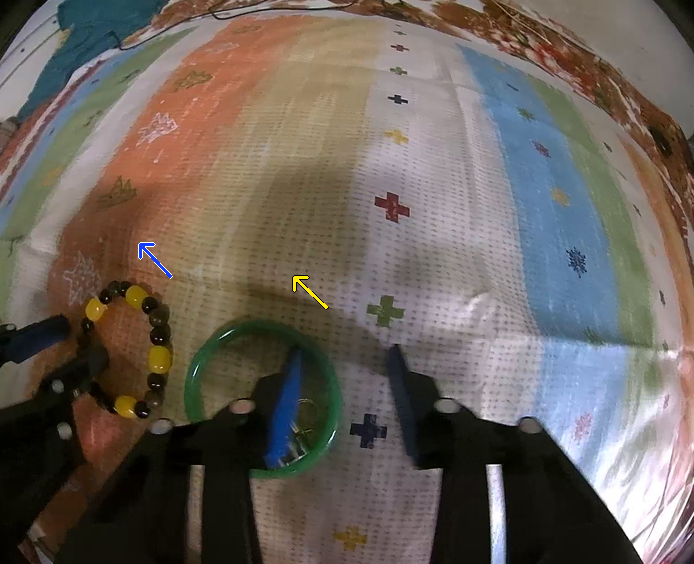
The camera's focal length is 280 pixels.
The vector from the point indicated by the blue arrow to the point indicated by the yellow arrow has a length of 9.8 cm.
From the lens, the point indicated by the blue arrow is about 12.8 cm away.
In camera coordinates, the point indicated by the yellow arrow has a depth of 12.5 cm.
